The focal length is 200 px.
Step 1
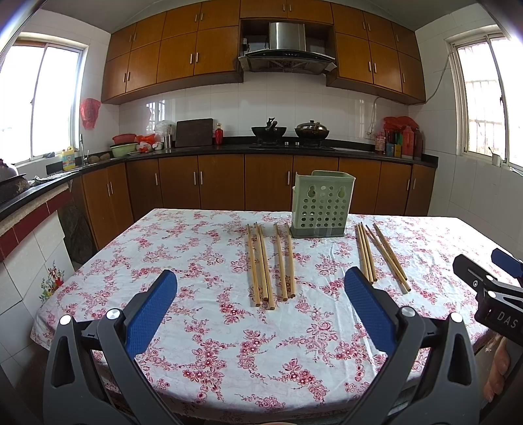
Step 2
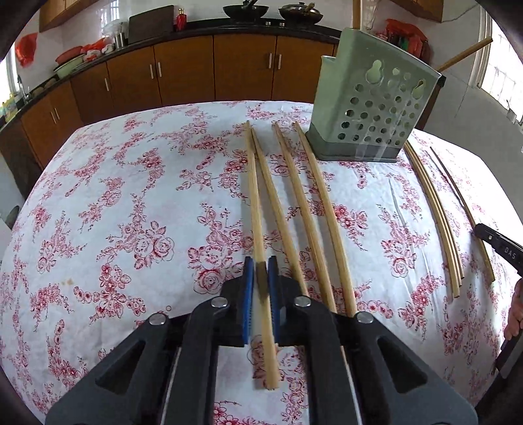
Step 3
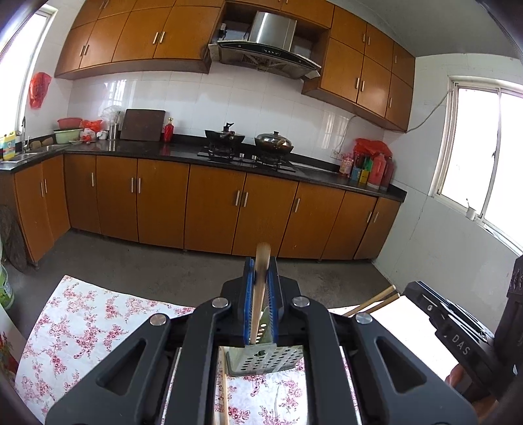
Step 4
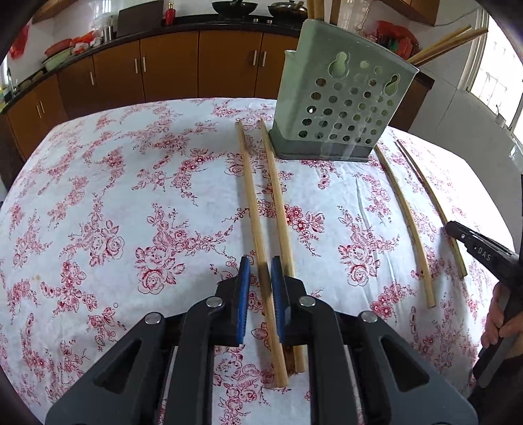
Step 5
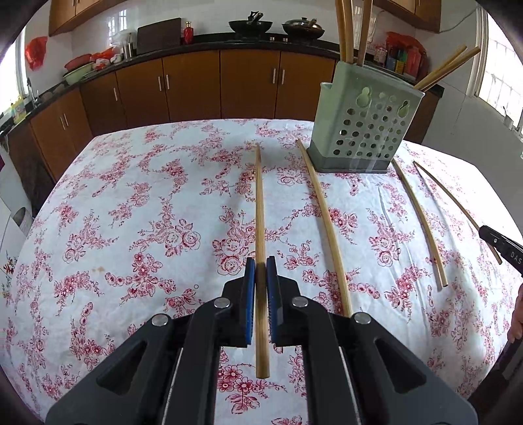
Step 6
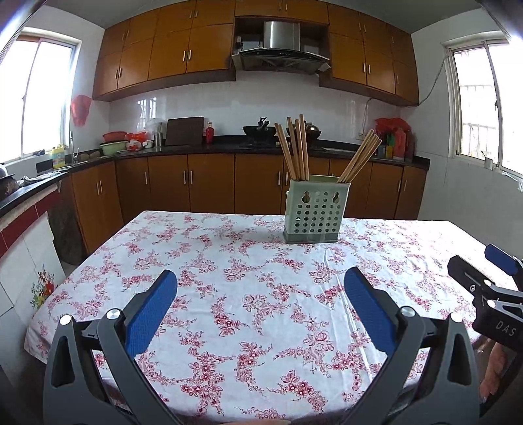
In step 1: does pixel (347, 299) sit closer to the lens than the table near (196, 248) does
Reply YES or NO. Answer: YES
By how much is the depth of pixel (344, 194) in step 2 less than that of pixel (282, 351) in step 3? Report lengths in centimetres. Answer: 6.3
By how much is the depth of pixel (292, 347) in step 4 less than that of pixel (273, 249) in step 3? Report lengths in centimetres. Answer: 146.9
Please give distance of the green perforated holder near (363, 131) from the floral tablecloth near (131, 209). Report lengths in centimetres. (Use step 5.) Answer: 27.4
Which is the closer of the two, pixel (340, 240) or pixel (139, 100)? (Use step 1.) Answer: pixel (340, 240)
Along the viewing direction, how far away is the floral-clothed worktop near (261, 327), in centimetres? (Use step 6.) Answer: 22.3
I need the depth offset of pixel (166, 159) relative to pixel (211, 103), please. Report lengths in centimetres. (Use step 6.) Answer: -35.2
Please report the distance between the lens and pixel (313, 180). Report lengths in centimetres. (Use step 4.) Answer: 18.5
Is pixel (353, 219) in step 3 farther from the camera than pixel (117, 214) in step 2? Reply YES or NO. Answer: YES
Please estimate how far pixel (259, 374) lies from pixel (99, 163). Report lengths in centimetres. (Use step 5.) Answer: 33.5
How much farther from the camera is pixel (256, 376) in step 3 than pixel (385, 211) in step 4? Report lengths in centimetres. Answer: 8.9
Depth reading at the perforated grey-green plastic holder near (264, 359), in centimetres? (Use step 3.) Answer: 24.4
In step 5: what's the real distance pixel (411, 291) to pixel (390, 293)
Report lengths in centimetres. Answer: 2.7
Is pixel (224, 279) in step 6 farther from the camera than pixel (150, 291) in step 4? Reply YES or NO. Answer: YES
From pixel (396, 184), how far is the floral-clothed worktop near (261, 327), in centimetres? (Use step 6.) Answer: 185.3
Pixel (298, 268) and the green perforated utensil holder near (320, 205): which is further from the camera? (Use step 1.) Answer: green perforated utensil holder near (320, 205)
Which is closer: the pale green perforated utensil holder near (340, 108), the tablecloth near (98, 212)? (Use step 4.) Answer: tablecloth
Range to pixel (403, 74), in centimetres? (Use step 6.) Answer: 131.9
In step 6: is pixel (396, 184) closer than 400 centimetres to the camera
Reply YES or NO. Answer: YES
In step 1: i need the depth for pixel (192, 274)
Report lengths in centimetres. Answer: 30.5
